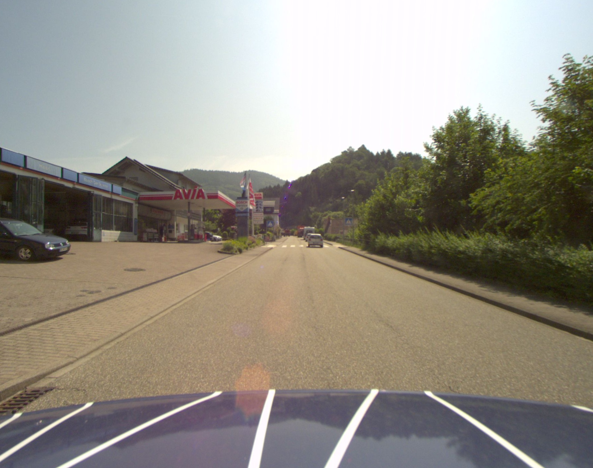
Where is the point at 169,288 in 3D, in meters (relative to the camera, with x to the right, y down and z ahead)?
(-3.97, 1.67, 9.06)

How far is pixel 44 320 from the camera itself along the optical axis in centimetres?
534

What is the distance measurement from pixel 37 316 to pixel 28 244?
6.74 metres

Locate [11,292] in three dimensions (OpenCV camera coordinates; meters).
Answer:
(-7.22, 1.47, 7.07)

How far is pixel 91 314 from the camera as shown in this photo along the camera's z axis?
234 inches

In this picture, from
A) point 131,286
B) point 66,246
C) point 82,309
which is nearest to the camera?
point 82,309

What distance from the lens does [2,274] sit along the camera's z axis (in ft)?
28.5

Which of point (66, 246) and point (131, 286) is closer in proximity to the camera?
point (131, 286)

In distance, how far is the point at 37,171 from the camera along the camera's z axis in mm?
16626

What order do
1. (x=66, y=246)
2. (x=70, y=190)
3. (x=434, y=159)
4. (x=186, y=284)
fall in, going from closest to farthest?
(x=186, y=284) < (x=66, y=246) < (x=434, y=159) < (x=70, y=190)

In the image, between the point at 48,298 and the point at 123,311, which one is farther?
the point at 48,298

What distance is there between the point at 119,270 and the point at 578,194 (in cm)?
1425

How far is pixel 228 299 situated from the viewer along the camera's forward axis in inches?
315

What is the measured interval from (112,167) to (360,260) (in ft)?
102

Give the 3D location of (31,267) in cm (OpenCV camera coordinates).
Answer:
(-946, 121, 1004)

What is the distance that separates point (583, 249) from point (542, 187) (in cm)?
213

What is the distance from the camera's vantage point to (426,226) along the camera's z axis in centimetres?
1712

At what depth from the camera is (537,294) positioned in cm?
790

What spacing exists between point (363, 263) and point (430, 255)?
18.4ft

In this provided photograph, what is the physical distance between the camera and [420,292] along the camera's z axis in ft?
32.0

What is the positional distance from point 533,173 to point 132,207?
29147 millimetres

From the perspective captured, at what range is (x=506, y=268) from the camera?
28.7 ft

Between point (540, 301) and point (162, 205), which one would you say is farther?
point (162, 205)
